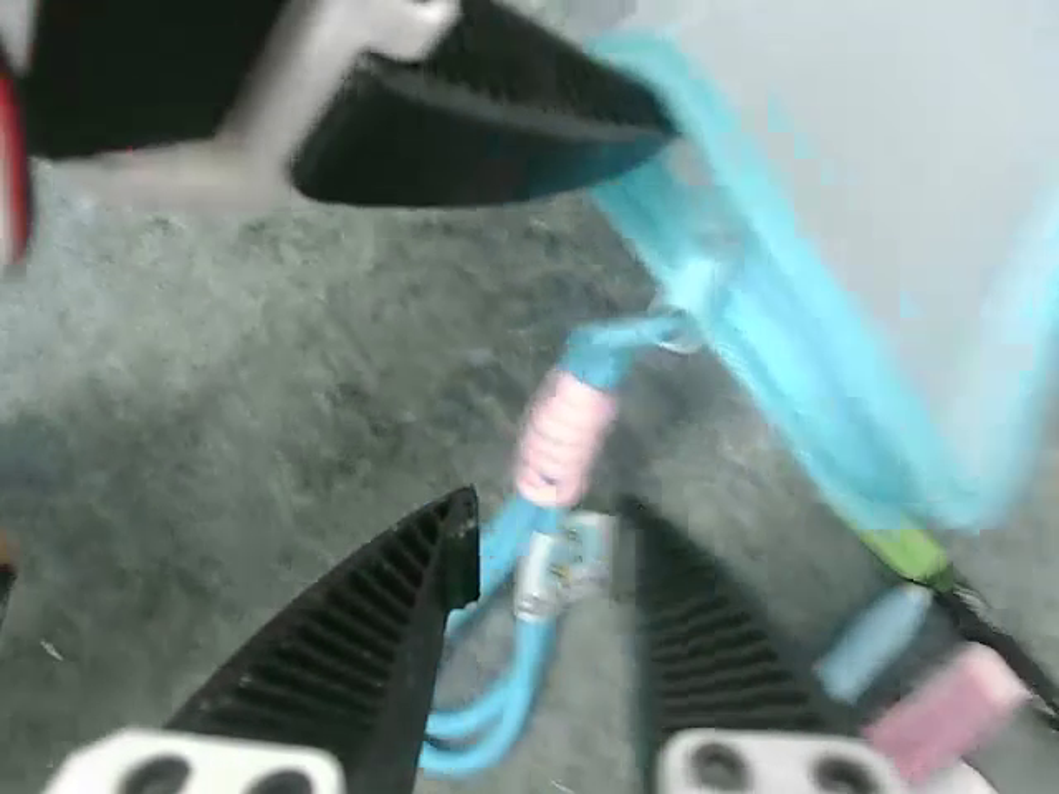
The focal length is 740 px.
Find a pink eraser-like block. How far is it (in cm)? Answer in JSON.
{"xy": [972, 695], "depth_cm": 21.3}
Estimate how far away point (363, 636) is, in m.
0.094
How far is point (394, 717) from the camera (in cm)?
8.8
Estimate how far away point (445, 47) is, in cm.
9.4
